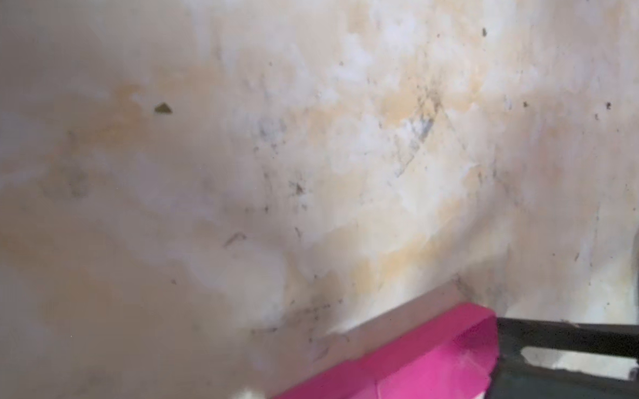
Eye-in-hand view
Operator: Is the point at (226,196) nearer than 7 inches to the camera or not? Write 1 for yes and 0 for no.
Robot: 1
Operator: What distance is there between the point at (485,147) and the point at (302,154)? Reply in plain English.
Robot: 3.4 inches
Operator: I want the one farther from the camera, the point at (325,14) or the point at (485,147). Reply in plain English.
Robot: The point at (485,147) sits farther back.
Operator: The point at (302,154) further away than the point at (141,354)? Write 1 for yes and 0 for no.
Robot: 1
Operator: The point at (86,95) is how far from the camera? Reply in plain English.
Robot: The point at (86,95) sits about 3.2 inches away.
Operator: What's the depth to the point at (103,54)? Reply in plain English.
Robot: 3.2 inches or so.
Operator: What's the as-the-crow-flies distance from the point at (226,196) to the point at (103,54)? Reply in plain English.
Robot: The distance is about 1.5 inches.
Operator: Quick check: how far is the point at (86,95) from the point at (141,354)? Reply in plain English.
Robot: About 2.2 inches apart.
